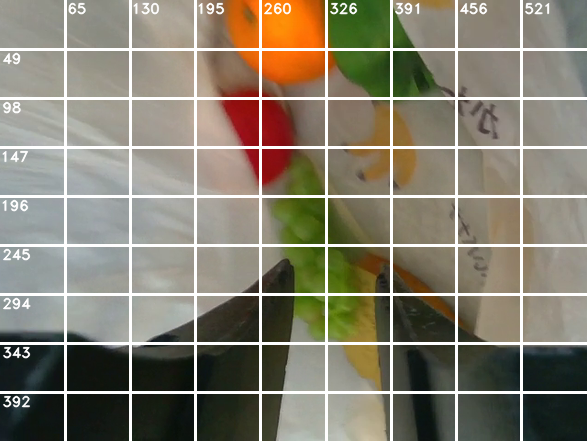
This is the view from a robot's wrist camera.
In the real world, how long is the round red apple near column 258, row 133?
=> 6.3 cm
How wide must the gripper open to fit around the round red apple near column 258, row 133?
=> 3.9 cm
